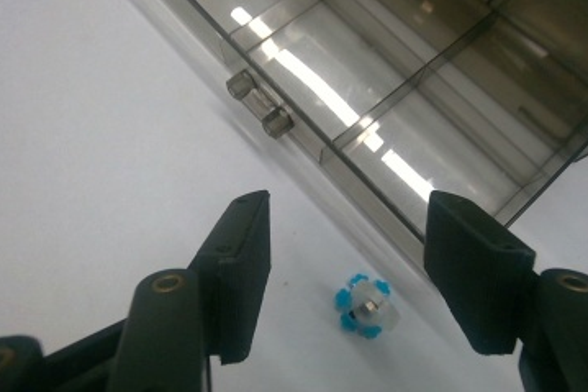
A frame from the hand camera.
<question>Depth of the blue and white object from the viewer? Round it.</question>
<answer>About 14 centimetres.</answer>
